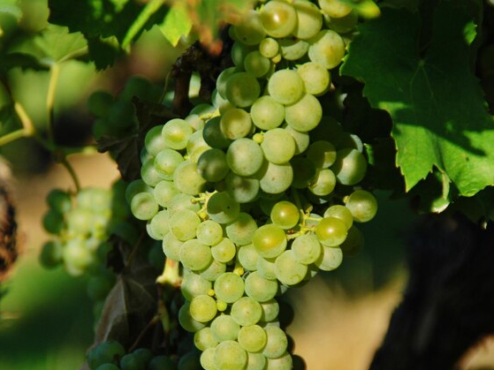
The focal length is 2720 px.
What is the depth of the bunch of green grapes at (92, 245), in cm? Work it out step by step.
Edge pixels: (121, 180), (95, 318)
Physical span ≈ 6.8 cm
Span in the image = √((121 − 95)² + (318 − 180)²) = 140 px
Depth = focal length × physical span ÷ span in the image = 2720 × 6.8 ÷ 140 = 132.1 cm
